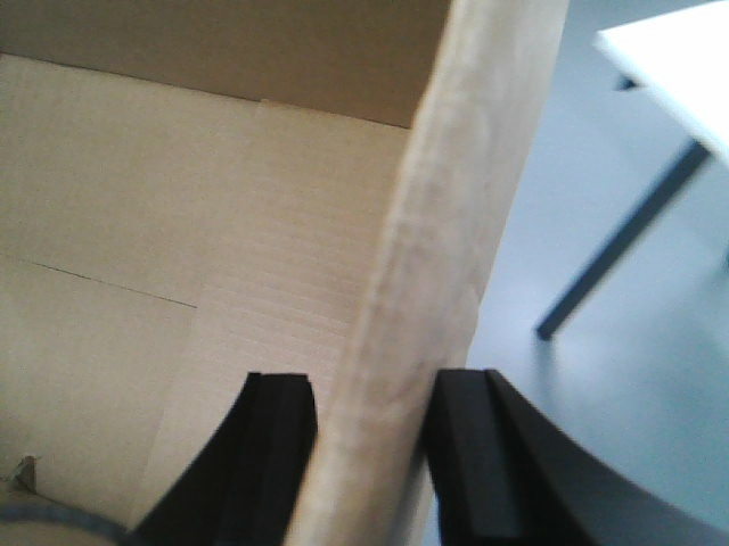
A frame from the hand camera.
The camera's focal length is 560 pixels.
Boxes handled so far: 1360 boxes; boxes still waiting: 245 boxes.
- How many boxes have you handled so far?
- I have handled 1360 boxes so far.
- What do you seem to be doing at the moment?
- I seem to be gripping or about to grip the side of a cardboard box.
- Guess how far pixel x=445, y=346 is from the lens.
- approx. 0.116m
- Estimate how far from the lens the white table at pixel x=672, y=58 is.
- approx. 0.855m
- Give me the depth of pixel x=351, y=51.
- approx. 0.253m
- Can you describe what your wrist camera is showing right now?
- I'm looking down into an open cardboard box, with one of its walls running up the middle of the view between my two dark gripper fingers. Something dark and curved is partly visible at the lower left inside the box. Outside the box on the right there is a bluish-grey floor and part of a white surface with a dark leg.
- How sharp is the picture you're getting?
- The inside of the box is fairly clear, but the nearest edge, my fingers and the background are blurry.
